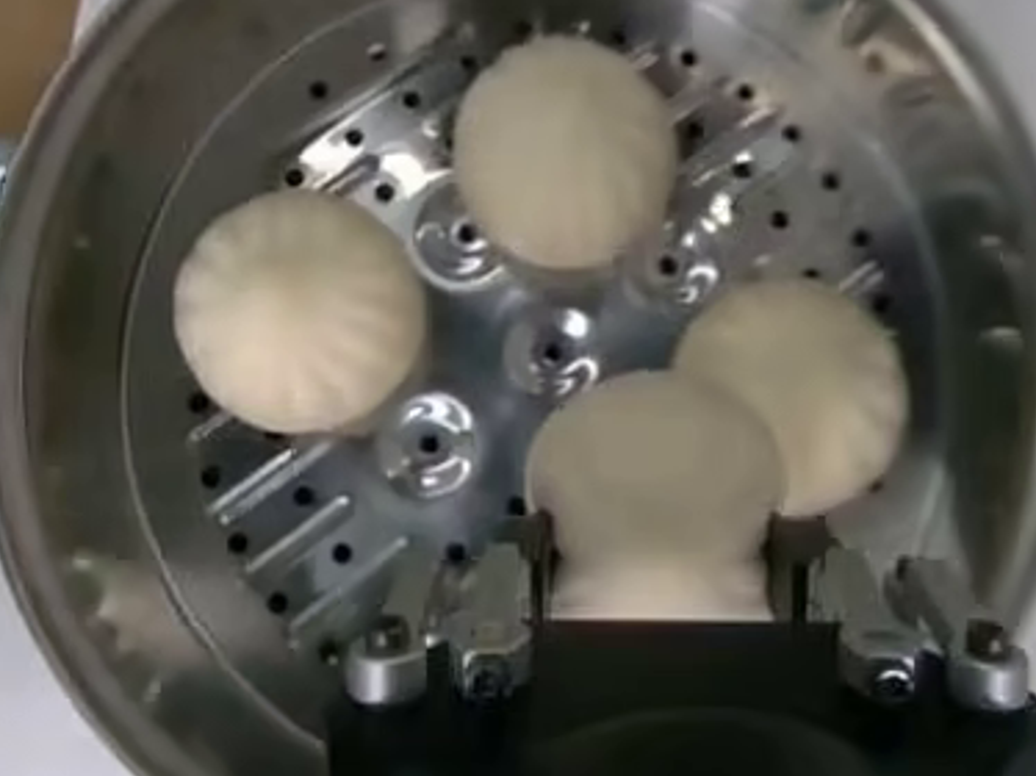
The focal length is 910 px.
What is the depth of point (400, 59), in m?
0.328
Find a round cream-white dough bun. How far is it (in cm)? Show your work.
Pixel: (300, 292)
Endpoints: (175, 311), (425, 311)
Size in the image = 425 - 175 = 250 px
Actual size: about 7.3 cm
Distance = focal length * actual size / size in the image = 910 * 7.3 / 250 = 26.6 cm
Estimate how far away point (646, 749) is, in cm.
13.3
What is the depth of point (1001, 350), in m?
0.269
